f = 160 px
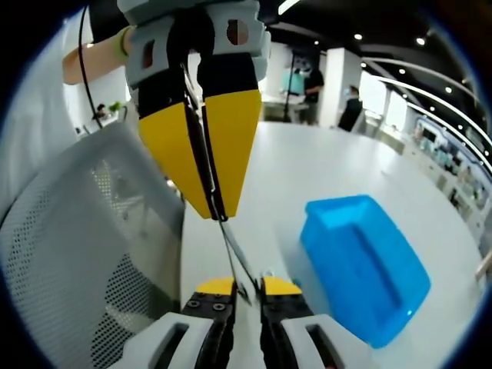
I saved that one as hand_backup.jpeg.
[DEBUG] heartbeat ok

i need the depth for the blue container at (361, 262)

16.4 cm

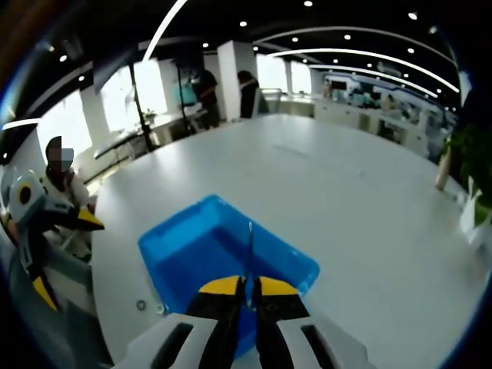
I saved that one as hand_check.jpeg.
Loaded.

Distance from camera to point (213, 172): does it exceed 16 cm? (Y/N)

Y

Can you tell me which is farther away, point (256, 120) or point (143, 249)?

Point (256, 120)

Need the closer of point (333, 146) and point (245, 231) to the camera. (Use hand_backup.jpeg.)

Point (245, 231)

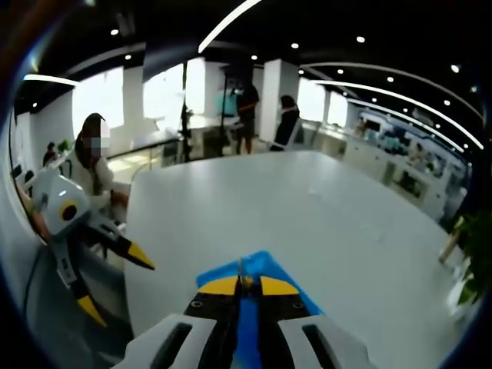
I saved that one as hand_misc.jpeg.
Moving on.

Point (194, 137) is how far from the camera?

261.5 cm

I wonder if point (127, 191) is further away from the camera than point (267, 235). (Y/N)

Y

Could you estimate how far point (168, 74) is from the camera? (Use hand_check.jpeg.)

267.0 cm

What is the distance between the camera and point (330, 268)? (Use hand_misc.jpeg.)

29.0 cm

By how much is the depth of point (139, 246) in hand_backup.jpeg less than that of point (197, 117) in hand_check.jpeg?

185.1 cm

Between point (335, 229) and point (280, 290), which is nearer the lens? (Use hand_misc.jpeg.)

Point (280, 290)

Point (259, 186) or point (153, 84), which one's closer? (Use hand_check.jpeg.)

Point (259, 186)

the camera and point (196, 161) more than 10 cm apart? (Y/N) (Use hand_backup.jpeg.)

N

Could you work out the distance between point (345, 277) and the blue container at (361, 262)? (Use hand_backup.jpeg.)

8.2 cm

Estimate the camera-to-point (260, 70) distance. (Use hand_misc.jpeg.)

329.6 cm

